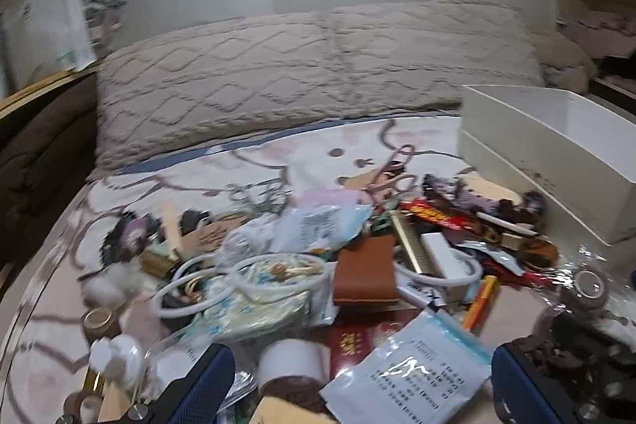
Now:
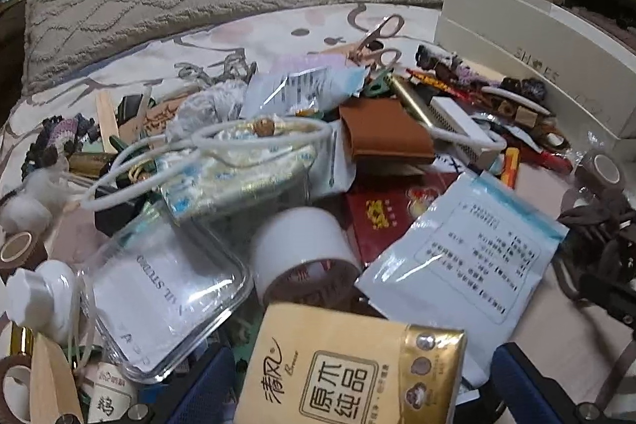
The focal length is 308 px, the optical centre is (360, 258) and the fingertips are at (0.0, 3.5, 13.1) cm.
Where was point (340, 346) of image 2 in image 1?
out of view
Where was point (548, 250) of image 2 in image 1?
[480, 376]
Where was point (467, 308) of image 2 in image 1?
[390, 419]
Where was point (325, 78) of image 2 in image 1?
[336, 219]
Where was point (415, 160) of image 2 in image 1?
[381, 304]
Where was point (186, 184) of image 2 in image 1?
[220, 314]
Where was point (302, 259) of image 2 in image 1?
[285, 373]
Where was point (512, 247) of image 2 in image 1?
[442, 375]
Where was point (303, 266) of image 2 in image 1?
[285, 377]
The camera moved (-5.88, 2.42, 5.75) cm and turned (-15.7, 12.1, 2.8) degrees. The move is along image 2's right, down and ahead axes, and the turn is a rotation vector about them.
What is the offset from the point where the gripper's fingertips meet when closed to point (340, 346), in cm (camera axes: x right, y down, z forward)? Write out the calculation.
Match in image 1: out of view, so can't triangulate
Estimated depth ≈ 10.1 cm
Right of the camera = (x − centre x) × depth / focal length = (340 − 360) × 10.1 / 308 = -0.7 cm
Down from the camera = (y − centre y) × depth / focal length = (346 − 258) × 10.1 / 308 = 2.9 cm
Offset = (right, down, depth) − fingertips = (-0.7, 2.9, 10.1) − (0.0, 3.5, 13.1) = (-0.7, -0.6, -3.0) cm
If I closed now, would that point be between the fingertips? maybe
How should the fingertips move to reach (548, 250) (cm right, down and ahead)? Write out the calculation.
Match in image 1: (480, 376)
Lens distortion: too large to triangulate
Estimated depth ≈ 13.8 cm
Right of the camera ≈ 9.7 cm
Down from the camera ≈ -0.4 cm
Offset = (right, down, depth) − fingertips = (9.7, -0.4, 13.8) − (0.0, 3.5, 13.1) = (9.7, -3.9, 0.7) cm
If I closed now, would that point be between the fingertips? no
